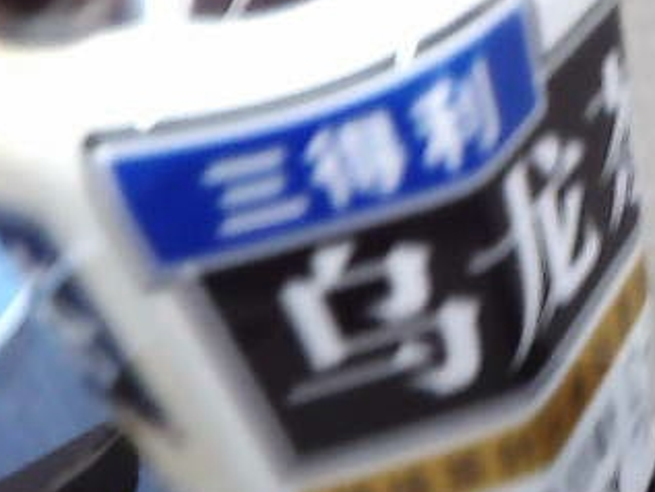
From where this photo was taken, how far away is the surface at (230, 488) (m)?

0.087 m

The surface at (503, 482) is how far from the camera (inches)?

3.4 in

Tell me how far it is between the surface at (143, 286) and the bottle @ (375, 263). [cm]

1.7 cm

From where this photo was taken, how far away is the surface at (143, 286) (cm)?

7.2 cm

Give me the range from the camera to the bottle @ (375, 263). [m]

0.071 m

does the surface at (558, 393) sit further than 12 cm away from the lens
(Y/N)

N

